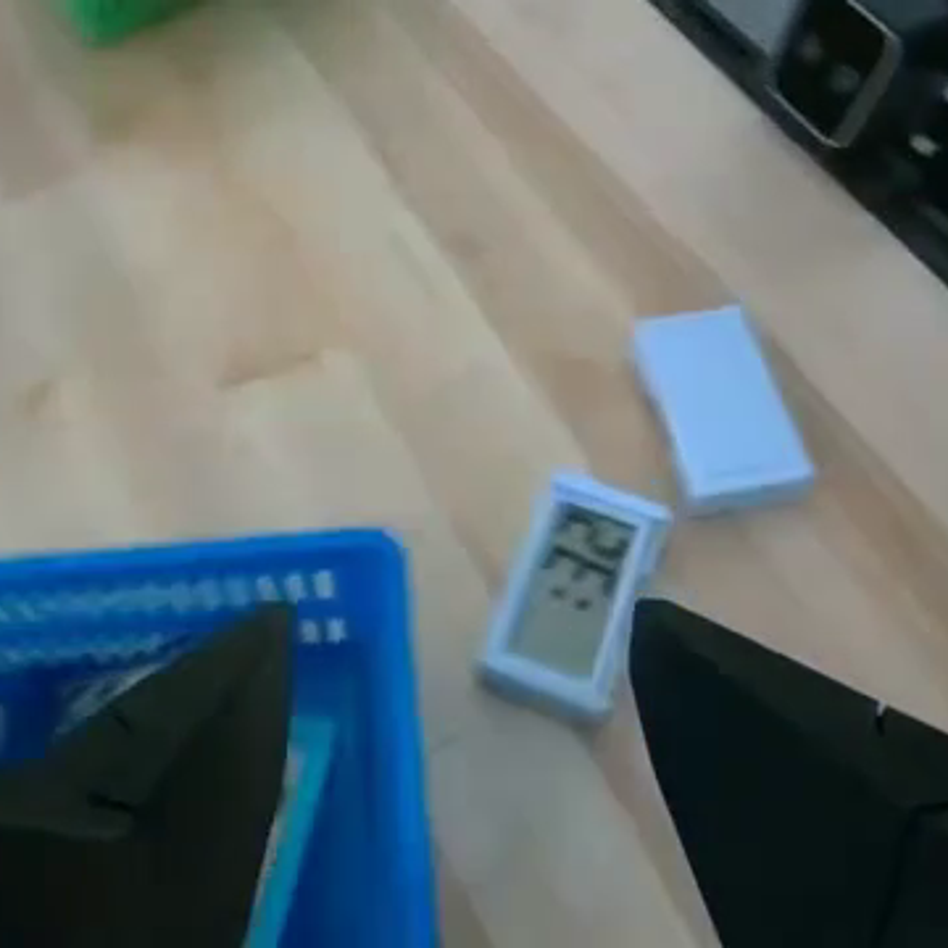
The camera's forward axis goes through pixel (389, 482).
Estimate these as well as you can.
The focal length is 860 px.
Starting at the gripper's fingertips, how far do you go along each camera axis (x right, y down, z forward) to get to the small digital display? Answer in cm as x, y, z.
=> (3.8, 1.0, 11.9)
